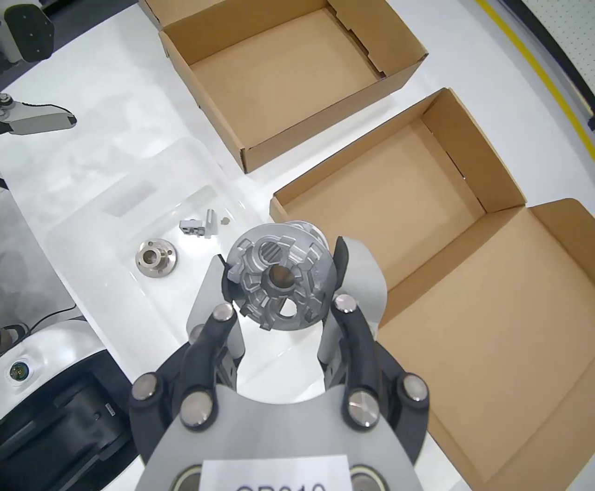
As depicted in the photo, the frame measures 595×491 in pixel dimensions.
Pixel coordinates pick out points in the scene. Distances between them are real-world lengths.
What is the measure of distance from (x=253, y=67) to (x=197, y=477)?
458 mm

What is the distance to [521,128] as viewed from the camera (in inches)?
16.89

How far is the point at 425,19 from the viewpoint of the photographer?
16.73 inches

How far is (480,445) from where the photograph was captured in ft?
0.769

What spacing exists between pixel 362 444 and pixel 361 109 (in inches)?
16.77

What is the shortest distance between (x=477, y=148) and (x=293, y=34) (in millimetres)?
356

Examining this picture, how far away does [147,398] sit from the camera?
2.64 inches

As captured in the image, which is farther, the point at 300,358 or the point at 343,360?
the point at 300,358

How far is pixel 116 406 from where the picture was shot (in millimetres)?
565

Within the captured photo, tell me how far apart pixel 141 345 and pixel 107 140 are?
0.303 metres

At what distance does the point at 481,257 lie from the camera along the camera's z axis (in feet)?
0.949

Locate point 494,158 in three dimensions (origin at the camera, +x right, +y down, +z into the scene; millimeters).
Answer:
(296, -128, 313)

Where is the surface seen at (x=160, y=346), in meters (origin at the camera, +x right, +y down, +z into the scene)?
(-0.180, 0.137, 0.301)

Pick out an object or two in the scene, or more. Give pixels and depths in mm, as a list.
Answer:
- cast toothed hub (297,261): 108 mm

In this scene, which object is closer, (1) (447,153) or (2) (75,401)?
(1) (447,153)

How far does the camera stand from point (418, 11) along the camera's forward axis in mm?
425

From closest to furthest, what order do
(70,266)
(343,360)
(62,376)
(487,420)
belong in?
(343,360) → (487,420) → (70,266) → (62,376)

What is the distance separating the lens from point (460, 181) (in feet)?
1.214
